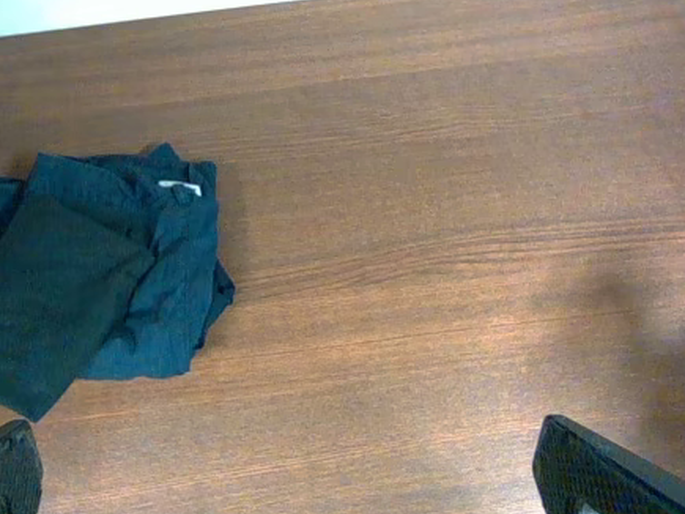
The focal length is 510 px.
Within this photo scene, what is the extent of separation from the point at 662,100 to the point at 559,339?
13.72 inches

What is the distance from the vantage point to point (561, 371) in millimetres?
532

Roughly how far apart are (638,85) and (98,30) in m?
0.704

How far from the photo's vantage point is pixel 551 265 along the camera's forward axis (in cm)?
57.5

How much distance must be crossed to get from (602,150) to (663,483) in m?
0.640

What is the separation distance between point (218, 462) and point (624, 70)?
67.4 centimetres

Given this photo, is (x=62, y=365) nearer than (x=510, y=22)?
Yes

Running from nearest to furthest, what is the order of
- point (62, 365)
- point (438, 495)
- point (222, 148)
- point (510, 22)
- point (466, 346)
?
point (62, 365)
point (438, 495)
point (466, 346)
point (222, 148)
point (510, 22)

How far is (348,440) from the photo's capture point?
19.36 inches

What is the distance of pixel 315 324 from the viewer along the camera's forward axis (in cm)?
53.2

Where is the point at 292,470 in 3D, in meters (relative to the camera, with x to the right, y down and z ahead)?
(-0.048, 0.202, 0.477)

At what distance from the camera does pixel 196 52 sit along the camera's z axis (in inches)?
25.89

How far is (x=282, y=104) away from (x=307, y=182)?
115 millimetres

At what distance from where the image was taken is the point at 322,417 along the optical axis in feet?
1.634

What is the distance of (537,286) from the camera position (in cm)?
56.5

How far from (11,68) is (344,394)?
59.4 cm

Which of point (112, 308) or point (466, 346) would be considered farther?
point (466, 346)

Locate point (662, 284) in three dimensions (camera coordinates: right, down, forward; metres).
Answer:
(0.338, 0.030, 0.576)

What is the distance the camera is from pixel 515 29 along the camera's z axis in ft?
2.297

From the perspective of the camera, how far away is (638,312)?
1.844 feet

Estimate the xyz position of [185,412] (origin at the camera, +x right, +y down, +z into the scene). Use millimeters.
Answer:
(-156, 153, 489)

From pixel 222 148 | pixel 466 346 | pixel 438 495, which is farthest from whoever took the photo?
pixel 222 148

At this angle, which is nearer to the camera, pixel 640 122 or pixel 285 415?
pixel 285 415
